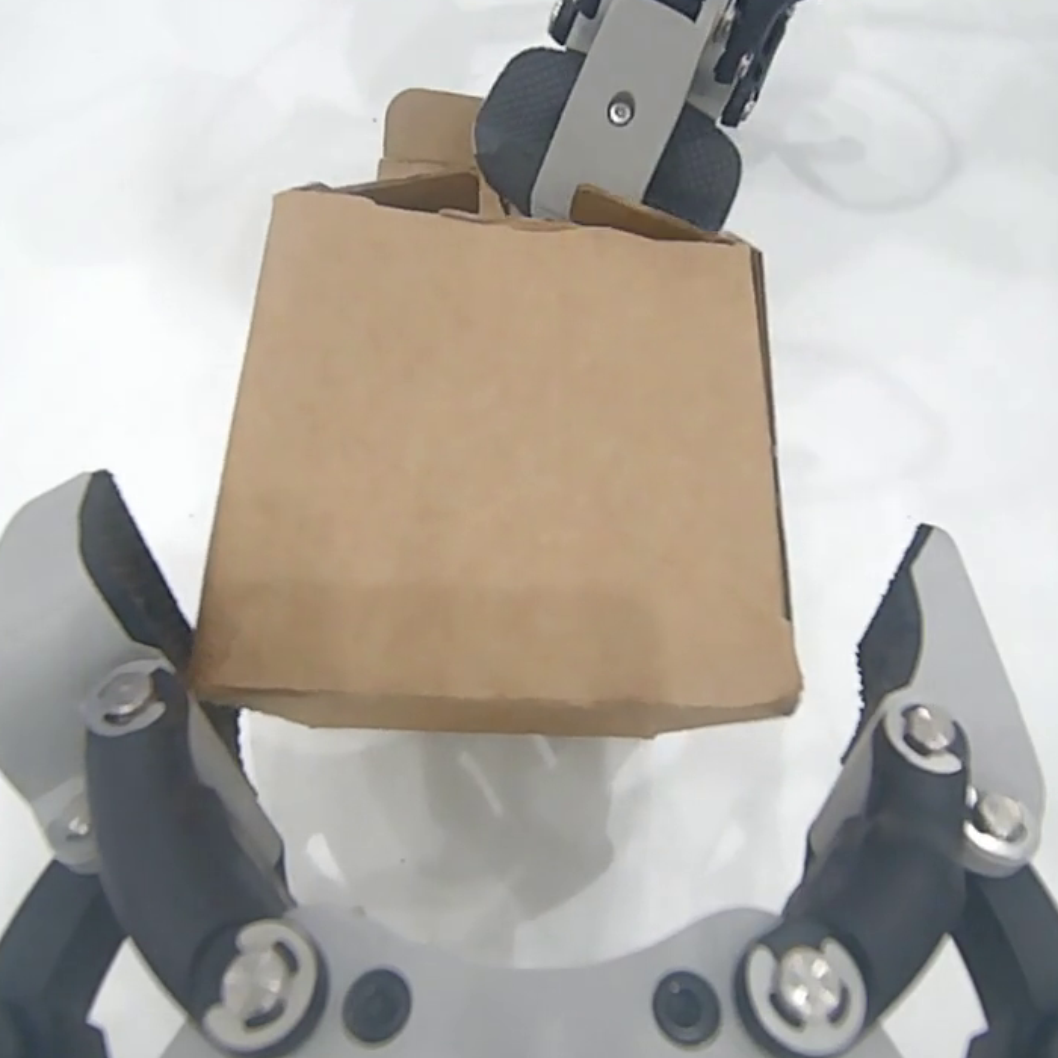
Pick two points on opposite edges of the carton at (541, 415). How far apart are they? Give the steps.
True size ≈ 7.7 cm
Endpoints: (236, 404), (772, 425)
Apparent size = √((772 − 236)² + (425 − 404)²) = 536 px
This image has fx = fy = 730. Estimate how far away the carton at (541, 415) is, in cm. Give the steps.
Depth = focal length × true size ÷ apparent size = 730 × 7.7 ÷ 536 = 10.5 cm
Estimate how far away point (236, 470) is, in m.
0.10
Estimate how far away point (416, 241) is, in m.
0.11
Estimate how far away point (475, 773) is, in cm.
16.5
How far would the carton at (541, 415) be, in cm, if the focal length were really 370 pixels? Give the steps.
Depth = focal length × true size ÷ apparent size = 370 × 7.7 ÷ 536 = 5.3 cm
